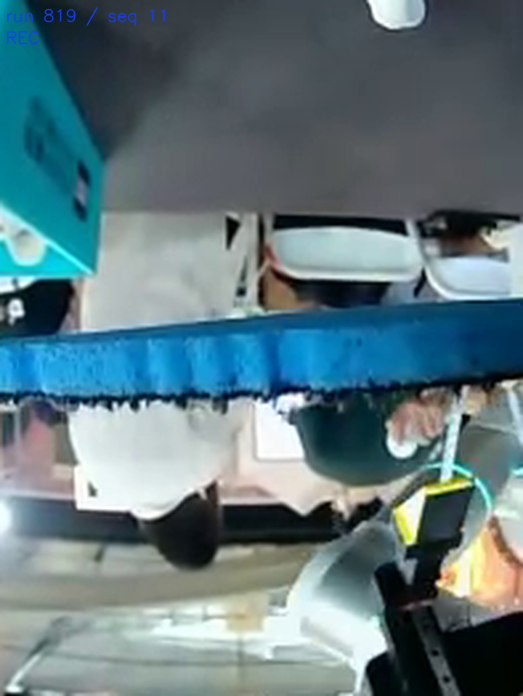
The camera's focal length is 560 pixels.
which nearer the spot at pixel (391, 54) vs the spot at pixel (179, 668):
the spot at pixel (391, 54)
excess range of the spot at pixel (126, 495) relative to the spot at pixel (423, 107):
77 cm
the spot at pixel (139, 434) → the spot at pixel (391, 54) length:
98 cm
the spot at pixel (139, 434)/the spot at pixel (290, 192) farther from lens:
the spot at pixel (139, 434)
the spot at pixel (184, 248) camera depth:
126 cm
